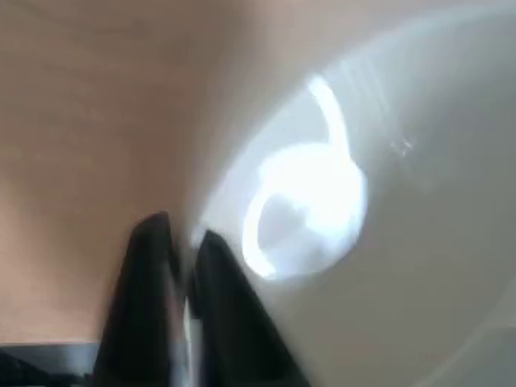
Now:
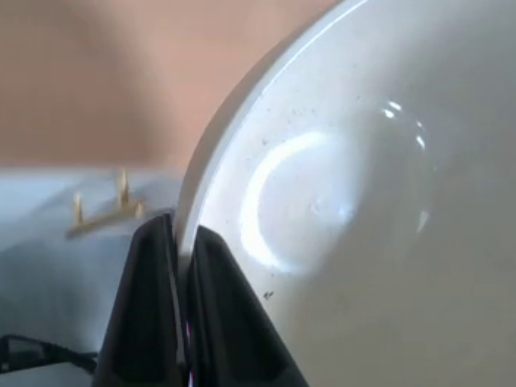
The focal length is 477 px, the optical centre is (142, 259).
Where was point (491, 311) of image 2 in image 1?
out of view
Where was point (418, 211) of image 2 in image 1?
out of view
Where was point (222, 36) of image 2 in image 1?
hidden
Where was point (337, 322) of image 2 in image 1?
out of view
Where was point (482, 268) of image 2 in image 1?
out of view
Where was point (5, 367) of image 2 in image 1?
out of view
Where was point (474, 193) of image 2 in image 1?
out of view
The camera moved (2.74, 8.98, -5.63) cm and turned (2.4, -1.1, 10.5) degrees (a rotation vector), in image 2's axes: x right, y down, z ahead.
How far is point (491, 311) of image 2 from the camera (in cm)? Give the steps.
In image 1: out of view, so can't triangulate
Estimated depth ~ 15.6 cm
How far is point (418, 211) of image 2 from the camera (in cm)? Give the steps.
In image 1: out of view, so can't triangulate
Estimated depth ~ 16.0 cm
